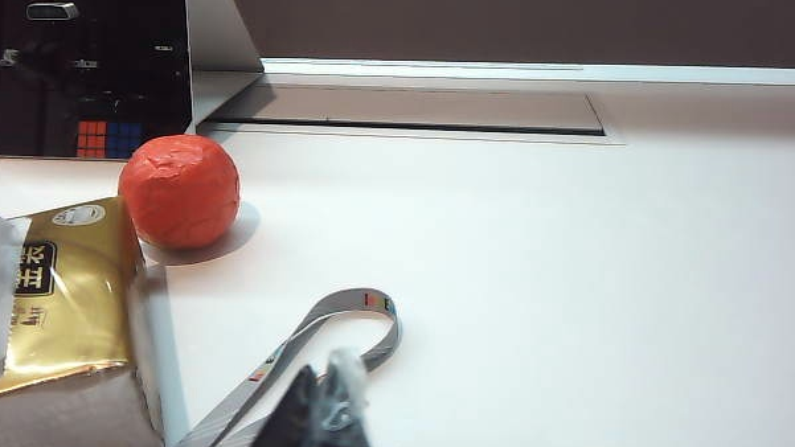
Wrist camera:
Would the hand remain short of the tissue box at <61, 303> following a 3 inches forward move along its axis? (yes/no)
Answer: Yes.
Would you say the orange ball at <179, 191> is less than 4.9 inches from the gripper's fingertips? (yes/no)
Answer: No.
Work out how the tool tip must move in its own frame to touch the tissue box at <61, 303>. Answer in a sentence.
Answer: It's 5.0 inches left, 4.3 inches down and 4.6 inches forward in the gripper's frame.
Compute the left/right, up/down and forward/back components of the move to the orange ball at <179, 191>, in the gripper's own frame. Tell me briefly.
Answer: You'd move 4.4 inches left, 5.0 inches down and 8.7 inches forward.
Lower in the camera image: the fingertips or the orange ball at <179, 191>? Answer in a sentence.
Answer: In the camera image, the fingertips appear lower than the orange ball at <179, 191>.
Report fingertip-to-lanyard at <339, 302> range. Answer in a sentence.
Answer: The lanyard at <339, 302> is located 9.9 inches from the end effector's fingertips.
